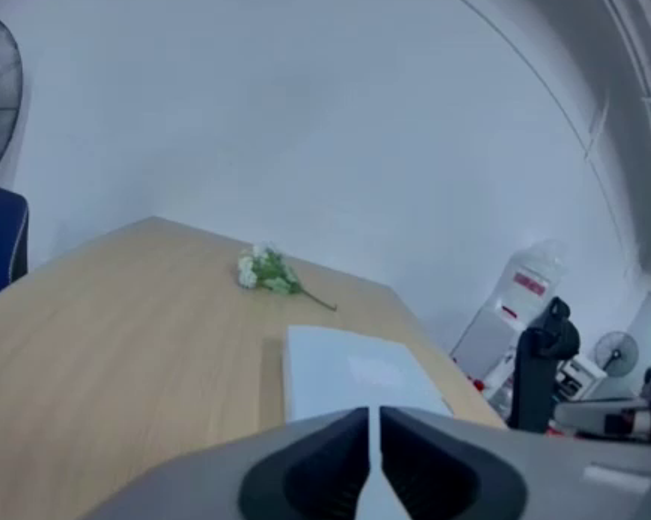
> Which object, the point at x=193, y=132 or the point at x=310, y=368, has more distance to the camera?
The point at x=193, y=132.
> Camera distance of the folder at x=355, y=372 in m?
Somewhere near 0.289 meters.
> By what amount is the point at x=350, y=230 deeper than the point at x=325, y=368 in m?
It's 0.632 meters farther away.
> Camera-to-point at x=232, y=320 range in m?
0.419 meters from the camera.
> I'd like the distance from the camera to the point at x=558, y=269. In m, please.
Approximately 0.854 meters.
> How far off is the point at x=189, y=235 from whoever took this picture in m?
That's 0.737 meters.
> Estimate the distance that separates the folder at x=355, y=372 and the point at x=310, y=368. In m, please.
Roughly 0.066 meters.
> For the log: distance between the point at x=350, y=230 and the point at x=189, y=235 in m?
About 0.587 meters apart.
